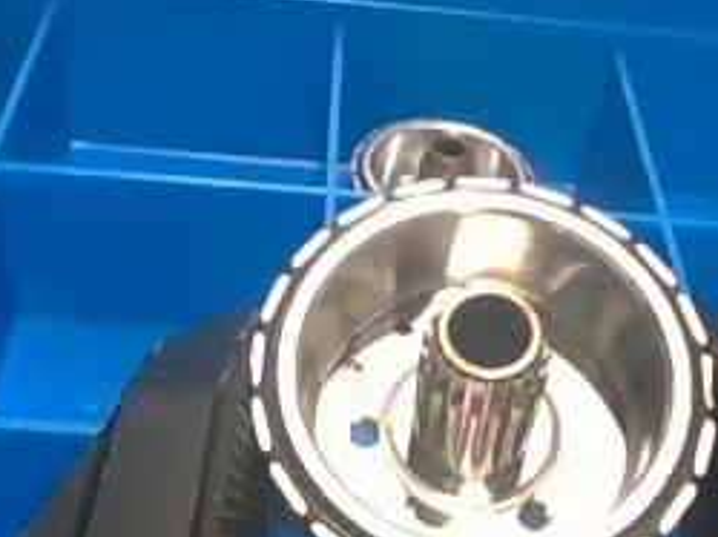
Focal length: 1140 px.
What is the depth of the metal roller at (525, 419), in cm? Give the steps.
Real span ≈ 3.3 cm
Endpoints: (251, 419), (710, 419)
Span in pixels = 710 - 251 = 459 px
Distance = focal length * real span / span in pixels = 1140 * 3.3 / 459 = 8.2 cm
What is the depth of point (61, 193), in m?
0.176
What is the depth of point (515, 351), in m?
0.080
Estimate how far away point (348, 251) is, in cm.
8.9
